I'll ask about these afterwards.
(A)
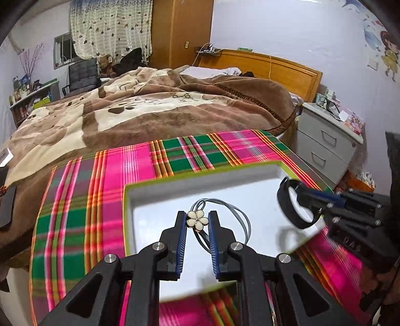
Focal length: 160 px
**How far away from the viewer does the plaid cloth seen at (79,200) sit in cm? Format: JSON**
{"answer_cm": 20.1}

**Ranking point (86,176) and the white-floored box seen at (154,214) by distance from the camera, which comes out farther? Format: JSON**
{"answer": "point (86,176)"}

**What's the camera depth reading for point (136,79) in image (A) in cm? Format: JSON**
{"answer_cm": 105.8}

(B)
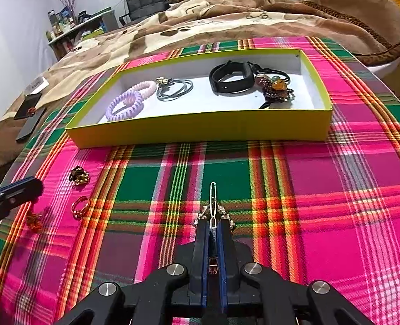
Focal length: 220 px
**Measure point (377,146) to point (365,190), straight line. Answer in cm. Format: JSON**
{"answer_cm": 5.7}

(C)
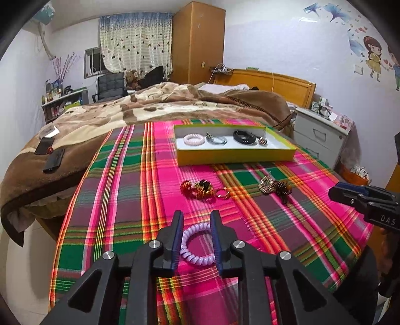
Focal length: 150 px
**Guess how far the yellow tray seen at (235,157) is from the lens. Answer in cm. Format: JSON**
{"answer_cm": 28.9}

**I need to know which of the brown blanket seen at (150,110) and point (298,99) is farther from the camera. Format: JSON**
{"answer": "point (298,99)"}

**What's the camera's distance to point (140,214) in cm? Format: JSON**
{"answer_cm": 18.4}

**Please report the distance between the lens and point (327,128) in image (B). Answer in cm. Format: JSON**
{"answer_cm": 15.6}

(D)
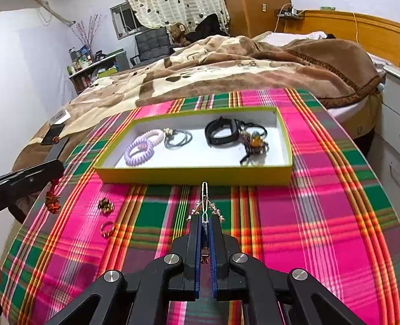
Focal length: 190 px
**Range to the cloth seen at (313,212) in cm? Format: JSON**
{"answer_cm": 17.6}

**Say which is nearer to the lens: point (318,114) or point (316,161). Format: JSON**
{"answer": "point (316,161)"}

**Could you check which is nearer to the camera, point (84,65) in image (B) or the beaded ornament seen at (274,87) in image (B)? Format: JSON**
{"answer": "beaded ornament seen at (274,87) in image (B)"}

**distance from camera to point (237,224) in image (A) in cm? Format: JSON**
{"answer_cm": 20.1}

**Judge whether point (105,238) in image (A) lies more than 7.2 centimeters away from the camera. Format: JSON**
{"answer": true}

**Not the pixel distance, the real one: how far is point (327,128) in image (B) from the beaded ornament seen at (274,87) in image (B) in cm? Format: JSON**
{"answer_cm": 6.7}

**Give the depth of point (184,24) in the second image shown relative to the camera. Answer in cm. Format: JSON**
{"answer_cm": 85.8}

